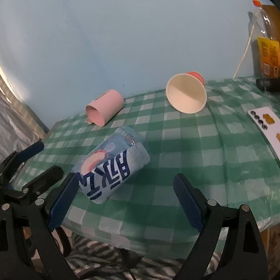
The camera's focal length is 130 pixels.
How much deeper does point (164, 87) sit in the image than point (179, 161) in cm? About 21.3 cm.
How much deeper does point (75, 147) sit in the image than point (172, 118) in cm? About 4.9 cm.
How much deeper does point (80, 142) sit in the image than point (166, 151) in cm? About 12.4 cm.
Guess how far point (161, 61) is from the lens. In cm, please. About 34.9 cm.
